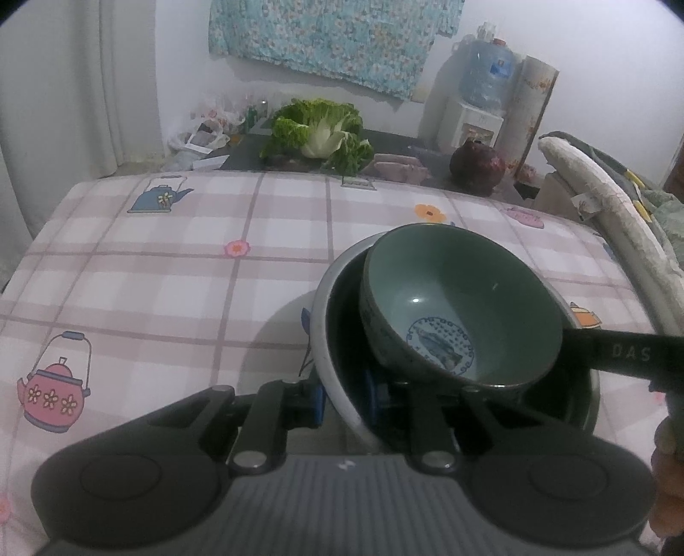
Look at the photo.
Depth of the bench seen at (x=171, y=265) from the viewer? Answer: The bench seen at (x=171, y=265) sits about 22.5 cm away.
Straight-line distance, the metal bowl seen at (x=329, y=342) to the bench seen at (x=171, y=265)? Answer: Around 16.0 cm, point to point.
In terms of distance to the camera, which is greater: the green bowl seen at (x=462, y=299) or the spot at pixel (x=521, y=199)? Answer: Farther: the spot at pixel (x=521, y=199)
How far off is the spot at pixel (x=249, y=231) from whoever took this picture? Answer: The camera is 26.3 cm from the spot at pixel (x=249, y=231).
